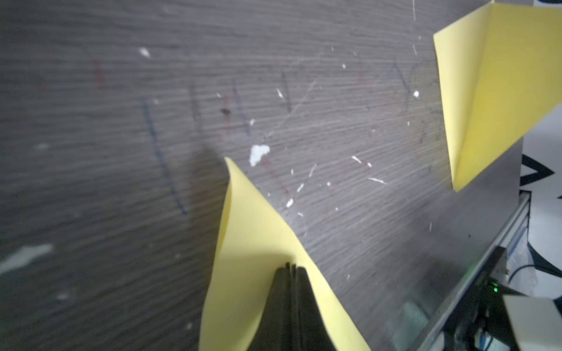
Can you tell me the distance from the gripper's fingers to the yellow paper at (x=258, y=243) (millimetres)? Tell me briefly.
25 mm in a straight line.

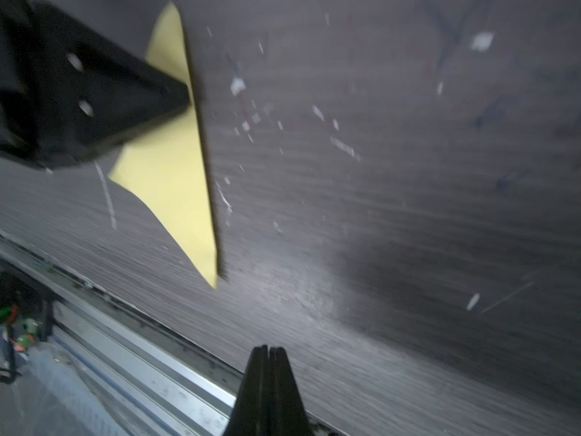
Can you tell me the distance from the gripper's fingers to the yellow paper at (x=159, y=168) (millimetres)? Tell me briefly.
167 mm in a straight line.

